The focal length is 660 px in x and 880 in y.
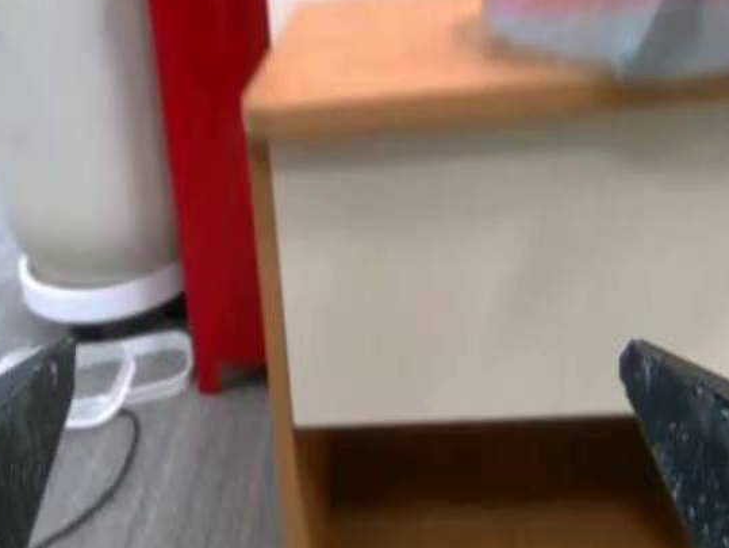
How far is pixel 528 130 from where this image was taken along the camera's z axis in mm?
372

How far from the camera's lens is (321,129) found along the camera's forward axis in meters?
0.364

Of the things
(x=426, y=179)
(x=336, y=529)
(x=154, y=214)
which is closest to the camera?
(x=426, y=179)

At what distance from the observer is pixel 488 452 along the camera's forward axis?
75.7cm

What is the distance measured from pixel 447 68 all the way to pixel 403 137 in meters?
0.046

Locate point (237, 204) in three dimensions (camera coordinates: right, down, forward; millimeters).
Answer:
(-178, -71, 915)

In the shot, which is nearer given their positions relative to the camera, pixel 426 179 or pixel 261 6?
pixel 426 179

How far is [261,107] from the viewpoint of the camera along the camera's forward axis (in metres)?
0.363

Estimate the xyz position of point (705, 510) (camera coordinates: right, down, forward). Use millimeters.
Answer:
(51, 27, 105)

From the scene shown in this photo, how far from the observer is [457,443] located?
0.771m

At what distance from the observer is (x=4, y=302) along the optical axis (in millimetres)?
1250

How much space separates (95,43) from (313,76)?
0.652 meters

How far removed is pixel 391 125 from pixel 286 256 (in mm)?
85

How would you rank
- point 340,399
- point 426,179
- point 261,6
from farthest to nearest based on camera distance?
point 261,6 > point 340,399 > point 426,179

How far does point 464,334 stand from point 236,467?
0.529m

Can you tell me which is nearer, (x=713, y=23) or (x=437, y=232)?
(x=713, y=23)

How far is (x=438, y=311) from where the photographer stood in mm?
410

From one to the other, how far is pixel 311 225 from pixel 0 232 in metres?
1.445

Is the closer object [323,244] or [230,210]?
[323,244]

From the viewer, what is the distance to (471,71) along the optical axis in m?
0.382

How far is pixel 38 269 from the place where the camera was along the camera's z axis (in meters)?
1.054

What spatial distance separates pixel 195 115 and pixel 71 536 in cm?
43.6

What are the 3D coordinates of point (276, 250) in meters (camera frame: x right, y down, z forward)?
(-0.053, -0.010, 0.393)
